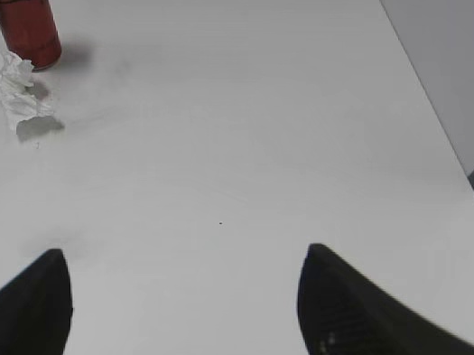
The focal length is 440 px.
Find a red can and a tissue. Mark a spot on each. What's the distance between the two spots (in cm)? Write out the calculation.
Red can: at (23, 12), depth ≈ 44.8 cm
Tissue: at (23, 107), depth ≈ 43.8 cm
Gap across the image ≈ 9.7 cm
Depth gap = 44.8 − 43.8 = 1.0 cm
Straight-line distance = √(gap across the image² + depth gap²) = √(9.7² + 1.0²) = 9.8 cm
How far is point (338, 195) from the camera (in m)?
0.406
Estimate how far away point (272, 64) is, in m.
0.508
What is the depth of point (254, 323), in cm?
33.8
